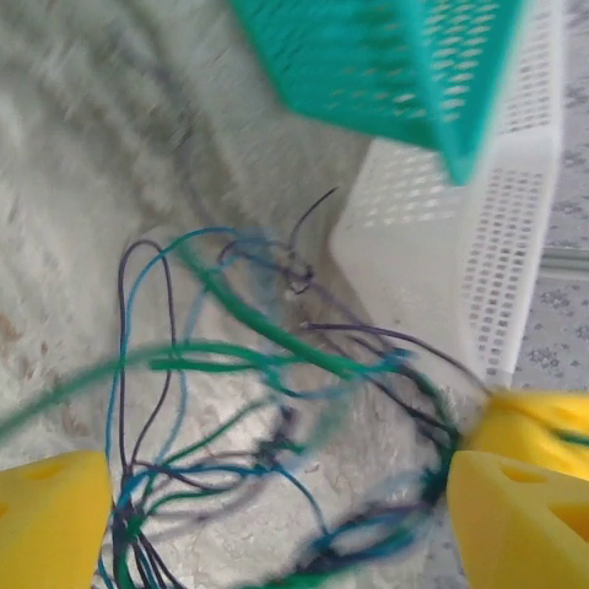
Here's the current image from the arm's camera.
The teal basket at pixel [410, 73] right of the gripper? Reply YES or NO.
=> YES
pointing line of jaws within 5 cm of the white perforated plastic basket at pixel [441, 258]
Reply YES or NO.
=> NO
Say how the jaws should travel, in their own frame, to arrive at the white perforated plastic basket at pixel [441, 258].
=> The gripper should go 8.8 cm right, 2.2 cm down and 17.4 cm forward.
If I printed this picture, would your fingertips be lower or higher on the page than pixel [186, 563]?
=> In the picture, the fingertips appear higher than pixel [186, 563].
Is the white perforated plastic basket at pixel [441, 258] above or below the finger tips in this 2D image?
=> In the 2D image, the white perforated plastic basket at pixel [441, 258] is above the finger tips.
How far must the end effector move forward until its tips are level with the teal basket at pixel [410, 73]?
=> About 13.1 cm, forward only.
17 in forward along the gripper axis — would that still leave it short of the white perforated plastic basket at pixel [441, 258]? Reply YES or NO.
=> NO
